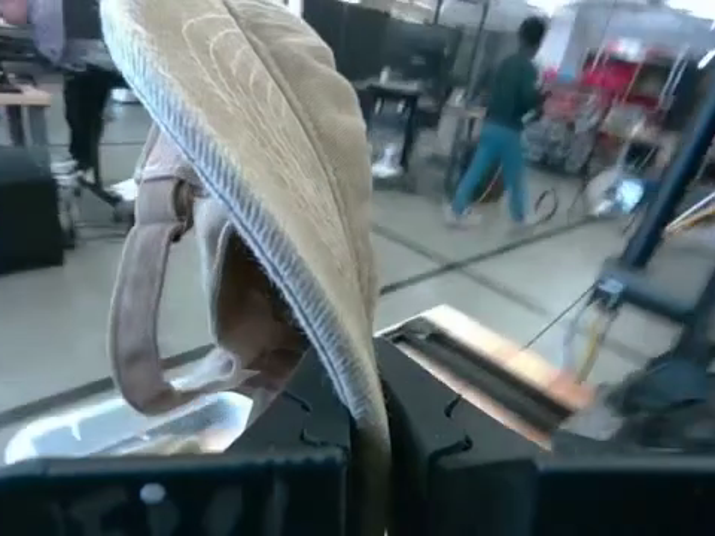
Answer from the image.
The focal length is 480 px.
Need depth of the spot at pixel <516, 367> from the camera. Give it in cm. Looks like 80.4 centimeters.
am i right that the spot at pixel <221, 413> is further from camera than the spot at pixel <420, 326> No.
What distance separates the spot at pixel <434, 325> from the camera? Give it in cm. That's 86.3 centimeters.
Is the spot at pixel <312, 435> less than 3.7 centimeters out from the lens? No.
